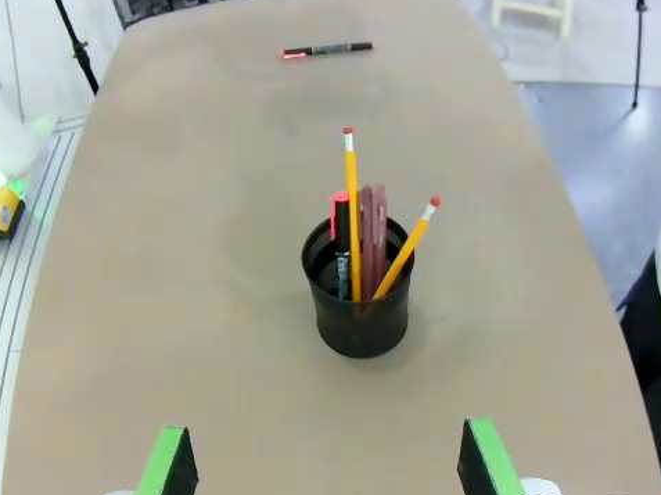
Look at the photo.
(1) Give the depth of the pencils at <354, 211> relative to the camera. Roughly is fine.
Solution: 37 centimeters
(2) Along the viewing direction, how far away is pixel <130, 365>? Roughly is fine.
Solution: 44 centimeters
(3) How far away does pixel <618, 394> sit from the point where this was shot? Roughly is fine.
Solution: 38 centimeters
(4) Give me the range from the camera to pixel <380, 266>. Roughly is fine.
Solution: 40 centimeters
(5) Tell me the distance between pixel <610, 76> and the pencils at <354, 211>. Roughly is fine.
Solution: 236 centimeters
